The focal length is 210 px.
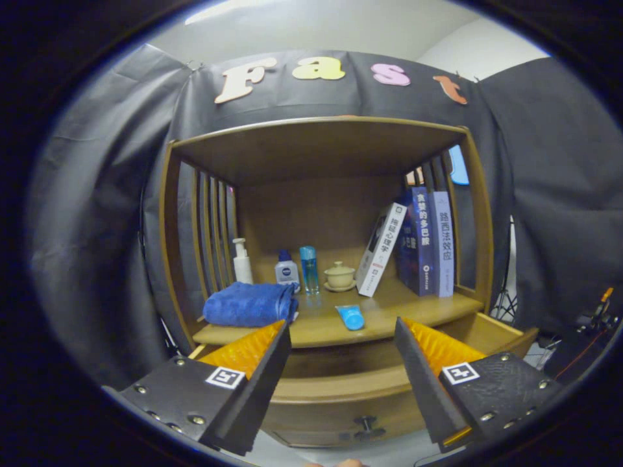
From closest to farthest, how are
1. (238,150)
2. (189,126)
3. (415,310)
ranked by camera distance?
(415,310)
(238,150)
(189,126)

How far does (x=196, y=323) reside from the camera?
0.319 m

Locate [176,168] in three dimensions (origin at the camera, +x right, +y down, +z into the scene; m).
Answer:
(-0.254, -0.138, 0.317)

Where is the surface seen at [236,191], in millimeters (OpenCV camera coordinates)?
(-237, -149, 627)

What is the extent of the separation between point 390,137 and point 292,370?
0.557 m

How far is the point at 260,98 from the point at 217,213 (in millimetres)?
617

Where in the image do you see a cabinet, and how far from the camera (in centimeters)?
(167,214), 29.3 centimeters

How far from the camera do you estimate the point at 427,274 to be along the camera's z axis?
1.296 feet

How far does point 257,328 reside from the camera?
0.334m

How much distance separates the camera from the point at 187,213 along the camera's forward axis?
708 millimetres

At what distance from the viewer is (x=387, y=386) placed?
248 millimetres

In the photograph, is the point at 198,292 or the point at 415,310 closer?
the point at 415,310

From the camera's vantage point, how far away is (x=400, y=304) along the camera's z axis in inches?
14.94

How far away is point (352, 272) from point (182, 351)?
0.754m

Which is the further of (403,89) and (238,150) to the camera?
(403,89)

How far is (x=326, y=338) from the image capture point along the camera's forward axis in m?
0.288

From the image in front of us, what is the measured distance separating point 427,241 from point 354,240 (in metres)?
0.261

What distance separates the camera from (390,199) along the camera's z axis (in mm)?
633
